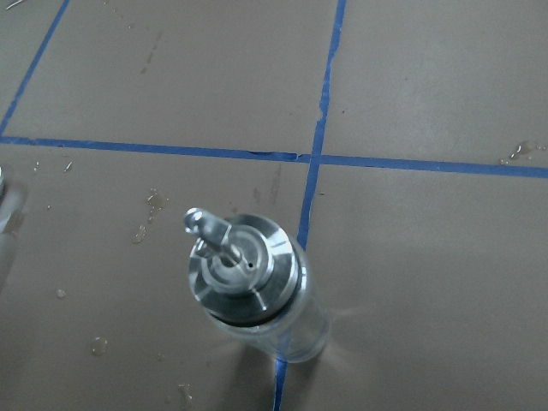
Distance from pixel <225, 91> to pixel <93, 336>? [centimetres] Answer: 28.4
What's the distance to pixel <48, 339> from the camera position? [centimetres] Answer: 36.1
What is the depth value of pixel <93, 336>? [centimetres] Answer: 35.4
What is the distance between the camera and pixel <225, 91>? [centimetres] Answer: 44.6
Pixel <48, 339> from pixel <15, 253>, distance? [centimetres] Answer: 10.4
